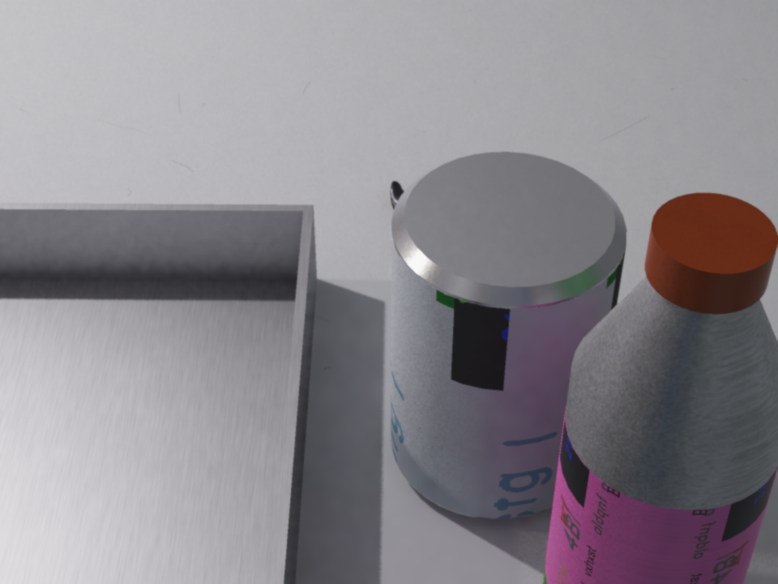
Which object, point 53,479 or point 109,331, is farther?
point 109,331

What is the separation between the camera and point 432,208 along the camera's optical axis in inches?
16.96

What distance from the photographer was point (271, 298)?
55.7cm

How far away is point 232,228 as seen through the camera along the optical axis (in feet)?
1.794

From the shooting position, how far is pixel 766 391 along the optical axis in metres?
0.342

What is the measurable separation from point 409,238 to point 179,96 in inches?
11.02

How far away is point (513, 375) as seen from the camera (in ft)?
1.392

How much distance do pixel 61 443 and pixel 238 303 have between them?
3.72 inches

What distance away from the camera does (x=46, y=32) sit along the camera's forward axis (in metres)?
0.708

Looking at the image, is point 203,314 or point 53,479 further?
point 203,314

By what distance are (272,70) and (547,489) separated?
300mm

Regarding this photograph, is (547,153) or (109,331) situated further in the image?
(547,153)

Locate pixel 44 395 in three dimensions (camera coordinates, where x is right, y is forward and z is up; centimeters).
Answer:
(-13.1, 51.8, -3.9)

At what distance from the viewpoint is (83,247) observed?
554 mm

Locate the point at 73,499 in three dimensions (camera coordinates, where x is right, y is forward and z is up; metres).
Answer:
(-0.111, 0.481, -0.073)

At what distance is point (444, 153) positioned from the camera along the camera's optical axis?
633mm

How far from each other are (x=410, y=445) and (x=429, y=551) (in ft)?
0.120
